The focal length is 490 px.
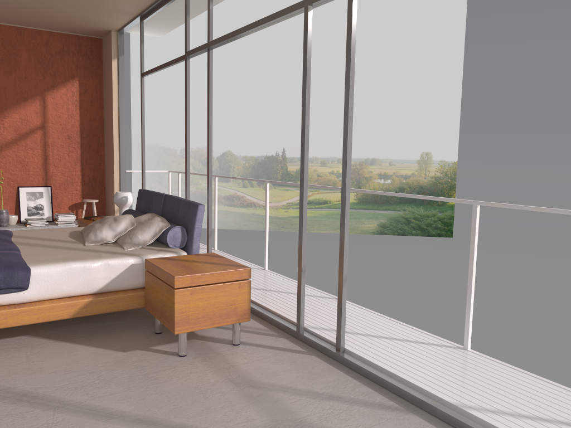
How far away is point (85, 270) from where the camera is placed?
3558 millimetres

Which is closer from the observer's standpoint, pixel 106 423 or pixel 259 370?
pixel 106 423

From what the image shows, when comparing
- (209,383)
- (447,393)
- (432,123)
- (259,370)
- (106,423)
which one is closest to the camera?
(106,423)

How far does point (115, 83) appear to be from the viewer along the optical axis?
7.44 metres

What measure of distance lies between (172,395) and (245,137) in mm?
22099

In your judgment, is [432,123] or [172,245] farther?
[432,123]

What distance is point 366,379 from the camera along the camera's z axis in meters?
3.03

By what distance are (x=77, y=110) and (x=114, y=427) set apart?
21.0 feet

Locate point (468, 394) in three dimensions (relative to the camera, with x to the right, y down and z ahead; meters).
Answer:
(1.00, 0.99, 2.70)

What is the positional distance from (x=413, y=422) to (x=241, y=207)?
73.5 ft

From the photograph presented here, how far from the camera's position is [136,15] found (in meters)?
6.54

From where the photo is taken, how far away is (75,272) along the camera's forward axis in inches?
139

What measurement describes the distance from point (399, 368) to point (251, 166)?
21783 millimetres

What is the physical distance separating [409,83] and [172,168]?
12223 millimetres

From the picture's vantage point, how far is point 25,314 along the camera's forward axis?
332 cm

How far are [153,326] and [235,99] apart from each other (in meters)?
21.3

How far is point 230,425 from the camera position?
8.13 feet

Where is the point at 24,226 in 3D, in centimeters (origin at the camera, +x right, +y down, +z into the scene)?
(-375, 18, 711)

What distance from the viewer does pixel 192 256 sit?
12.5ft

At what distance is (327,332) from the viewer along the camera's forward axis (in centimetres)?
360

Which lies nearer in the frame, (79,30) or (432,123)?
(79,30)

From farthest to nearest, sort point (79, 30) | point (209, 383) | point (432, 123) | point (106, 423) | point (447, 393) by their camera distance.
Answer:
point (432, 123) > point (79, 30) > point (209, 383) > point (447, 393) > point (106, 423)

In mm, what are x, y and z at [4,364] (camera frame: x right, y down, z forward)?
(-1779, 954, 3128)
